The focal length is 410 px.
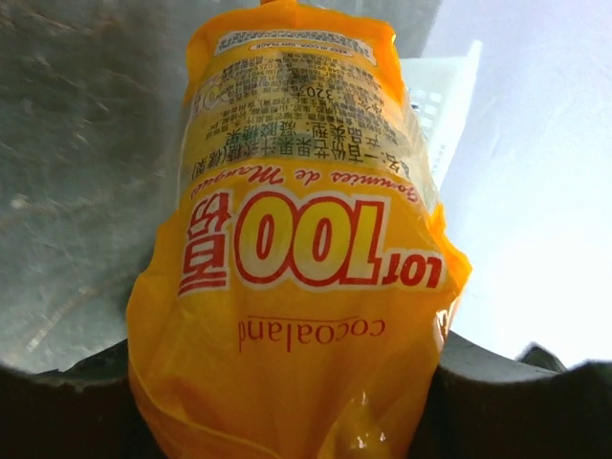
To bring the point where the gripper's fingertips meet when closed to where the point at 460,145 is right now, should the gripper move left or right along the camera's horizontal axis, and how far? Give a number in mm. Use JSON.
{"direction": "right", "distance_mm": 268}

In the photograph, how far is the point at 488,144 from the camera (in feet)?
2.28

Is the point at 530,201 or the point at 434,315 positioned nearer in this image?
the point at 434,315

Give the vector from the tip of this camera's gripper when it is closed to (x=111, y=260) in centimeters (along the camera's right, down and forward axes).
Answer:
(-8.8, -0.5, 4.3)

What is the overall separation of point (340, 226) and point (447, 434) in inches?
1.44

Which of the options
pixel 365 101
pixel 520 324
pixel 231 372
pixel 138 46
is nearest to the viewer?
pixel 231 372

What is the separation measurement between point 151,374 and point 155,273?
0.066ft

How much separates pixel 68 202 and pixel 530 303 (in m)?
0.72

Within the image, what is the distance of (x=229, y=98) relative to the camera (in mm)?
89

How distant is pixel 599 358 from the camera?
66.7cm

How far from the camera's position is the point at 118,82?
0.519 ft

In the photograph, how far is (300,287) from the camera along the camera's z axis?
0.07m

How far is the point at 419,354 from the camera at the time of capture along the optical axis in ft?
0.23

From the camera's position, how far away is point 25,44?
122 millimetres

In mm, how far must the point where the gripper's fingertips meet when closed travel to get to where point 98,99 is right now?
100

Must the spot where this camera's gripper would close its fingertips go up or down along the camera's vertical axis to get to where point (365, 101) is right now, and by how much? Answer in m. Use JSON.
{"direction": "up", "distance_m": 0.047}

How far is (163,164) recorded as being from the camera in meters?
0.20

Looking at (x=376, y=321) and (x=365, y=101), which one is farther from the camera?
(x=365, y=101)

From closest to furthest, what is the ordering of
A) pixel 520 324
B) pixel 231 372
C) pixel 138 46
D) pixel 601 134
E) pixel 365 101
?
pixel 231 372
pixel 365 101
pixel 138 46
pixel 601 134
pixel 520 324

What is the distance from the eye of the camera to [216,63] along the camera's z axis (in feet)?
0.32

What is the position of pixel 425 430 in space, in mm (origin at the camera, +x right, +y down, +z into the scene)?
(20, 34, 69)

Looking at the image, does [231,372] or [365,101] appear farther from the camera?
[365,101]

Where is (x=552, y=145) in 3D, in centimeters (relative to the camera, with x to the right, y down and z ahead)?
(39.5, -13.4, 66.3)

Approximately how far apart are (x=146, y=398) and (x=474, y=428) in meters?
0.05

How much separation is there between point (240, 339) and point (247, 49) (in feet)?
0.22

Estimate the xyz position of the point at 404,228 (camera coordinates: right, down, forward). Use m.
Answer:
(0.018, 0.000, 0.075)

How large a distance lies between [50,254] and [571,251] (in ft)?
2.40
